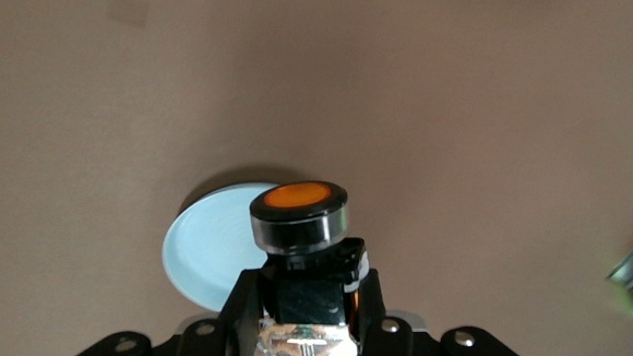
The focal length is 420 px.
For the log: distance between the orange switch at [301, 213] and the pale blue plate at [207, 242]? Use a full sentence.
Between the orange switch and the pale blue plate, the distance is 34.4 centimeters.
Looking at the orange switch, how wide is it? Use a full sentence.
The orange switch measures 3.4 centimeters across.
